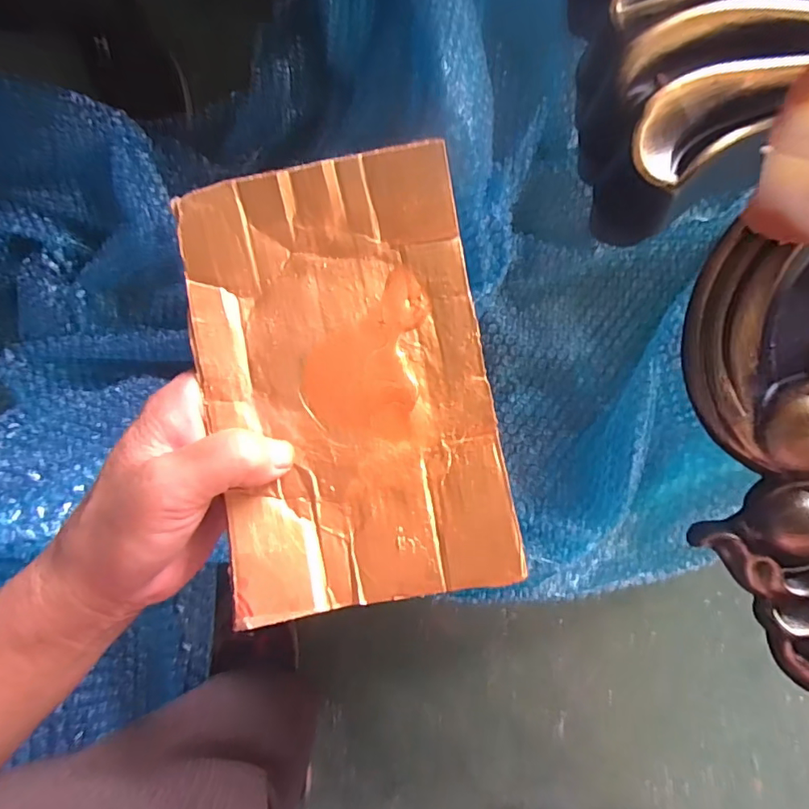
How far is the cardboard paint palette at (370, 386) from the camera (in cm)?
19.5
